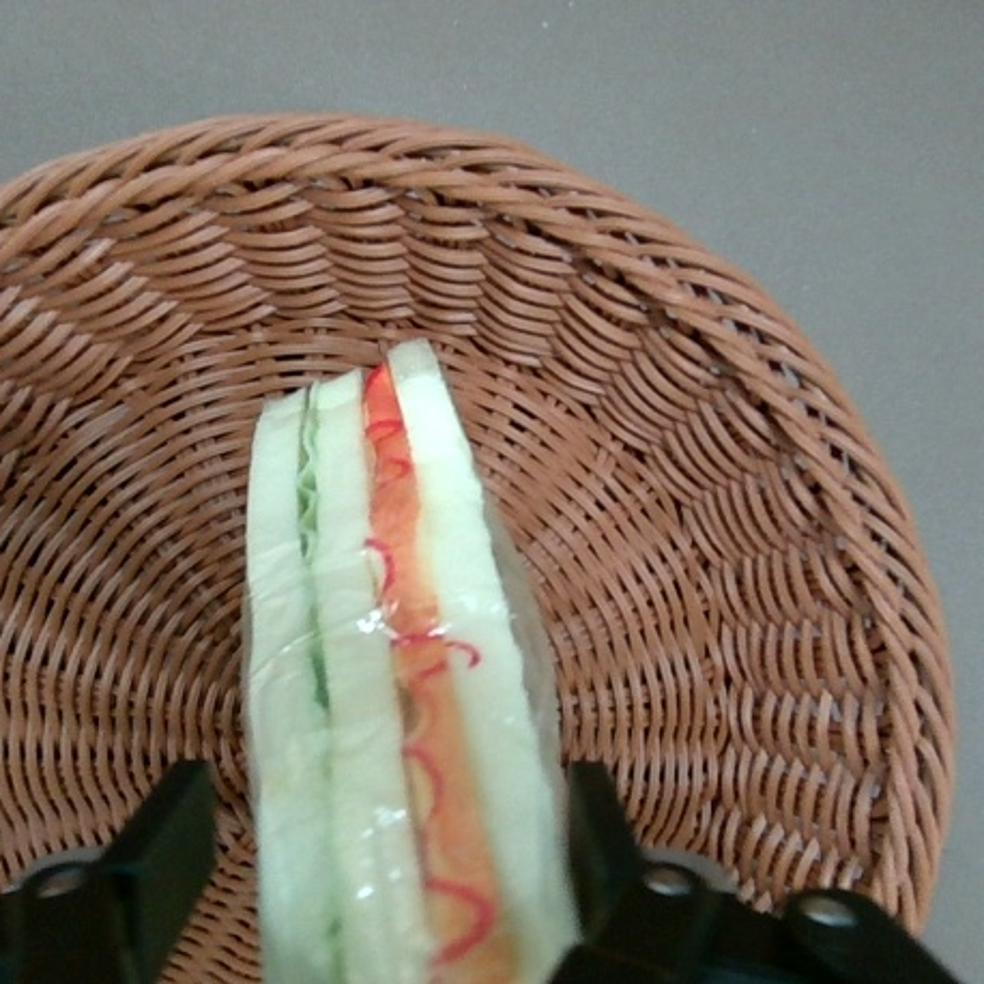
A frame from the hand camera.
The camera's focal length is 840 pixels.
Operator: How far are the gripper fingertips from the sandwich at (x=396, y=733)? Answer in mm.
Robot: 34
